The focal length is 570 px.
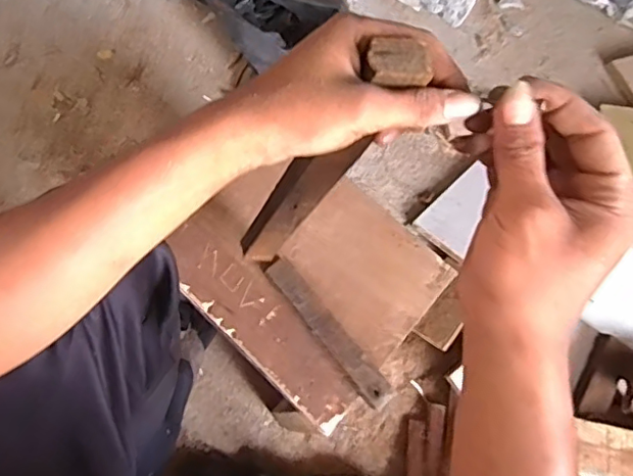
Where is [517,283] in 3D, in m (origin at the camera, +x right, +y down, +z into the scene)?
(0.093, 0.020, 0.306)

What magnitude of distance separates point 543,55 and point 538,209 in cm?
88.4

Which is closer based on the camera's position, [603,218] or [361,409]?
[603,218]

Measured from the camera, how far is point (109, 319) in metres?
0.354

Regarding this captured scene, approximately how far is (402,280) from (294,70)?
0.381 meters

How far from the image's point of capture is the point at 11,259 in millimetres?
275

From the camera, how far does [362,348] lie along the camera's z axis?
0.612m

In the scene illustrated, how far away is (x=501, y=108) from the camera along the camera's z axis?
1.018ft

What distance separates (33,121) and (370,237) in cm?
54.5

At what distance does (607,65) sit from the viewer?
3.554 feet

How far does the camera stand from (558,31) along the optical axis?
107.9cm

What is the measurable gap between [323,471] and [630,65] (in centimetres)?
85.1

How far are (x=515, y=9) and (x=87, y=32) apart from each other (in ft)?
2.515

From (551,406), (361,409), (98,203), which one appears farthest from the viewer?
(361,409)

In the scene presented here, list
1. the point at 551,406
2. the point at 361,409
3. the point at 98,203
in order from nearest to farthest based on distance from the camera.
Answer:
the point at 98,203
the point at 551,406
the point at 361,409

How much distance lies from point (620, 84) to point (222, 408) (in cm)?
85.0

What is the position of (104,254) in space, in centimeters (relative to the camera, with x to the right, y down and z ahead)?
(-11.7, 1.0, 30.1)

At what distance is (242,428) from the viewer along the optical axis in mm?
782

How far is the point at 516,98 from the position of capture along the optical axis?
30.7cm

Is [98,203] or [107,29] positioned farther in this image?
[107,29]

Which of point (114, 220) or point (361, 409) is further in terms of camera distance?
point (361, 409)

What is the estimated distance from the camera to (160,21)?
90.9 centimetres

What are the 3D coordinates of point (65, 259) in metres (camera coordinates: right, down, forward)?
(-0.134, 0.012, 0.288)
